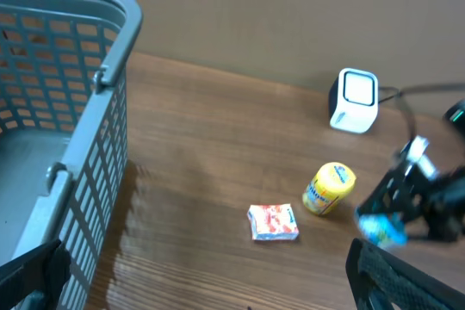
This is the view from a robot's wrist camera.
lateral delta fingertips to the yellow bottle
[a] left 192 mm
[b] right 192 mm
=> [b] right 192 mm
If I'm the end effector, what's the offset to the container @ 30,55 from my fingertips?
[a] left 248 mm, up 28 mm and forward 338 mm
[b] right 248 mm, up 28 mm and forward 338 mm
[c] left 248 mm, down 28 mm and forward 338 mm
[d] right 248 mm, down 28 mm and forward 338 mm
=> [a] left 248 mm, up 28 mm and forward 338 mm
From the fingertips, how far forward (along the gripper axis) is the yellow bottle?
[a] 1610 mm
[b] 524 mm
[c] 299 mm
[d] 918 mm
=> [c] 299 mm
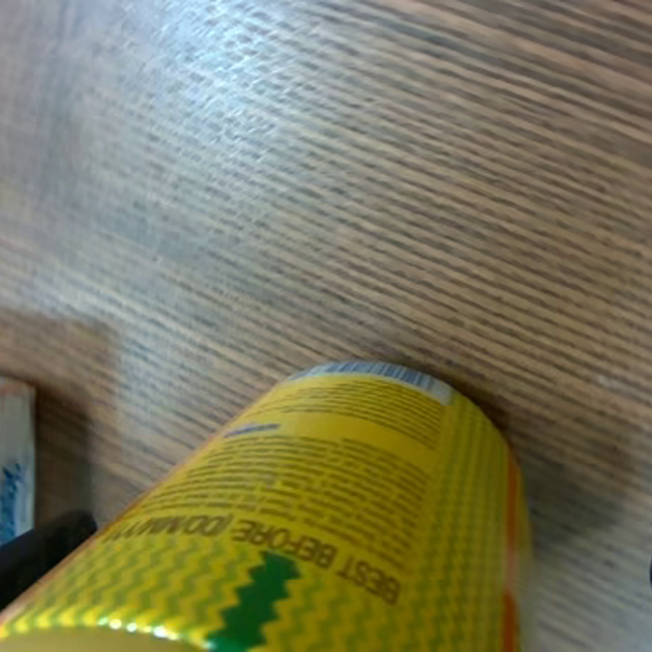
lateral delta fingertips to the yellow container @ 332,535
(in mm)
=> Left 4 mm.
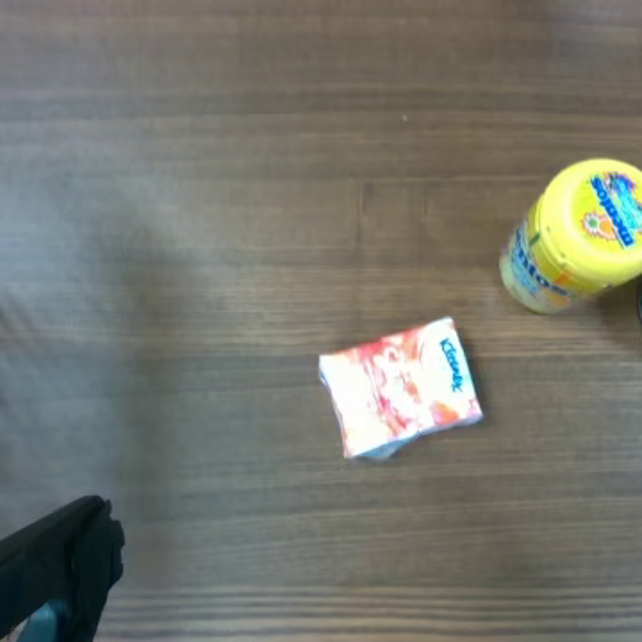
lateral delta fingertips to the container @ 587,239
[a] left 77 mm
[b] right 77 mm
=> [b] right 77 mm
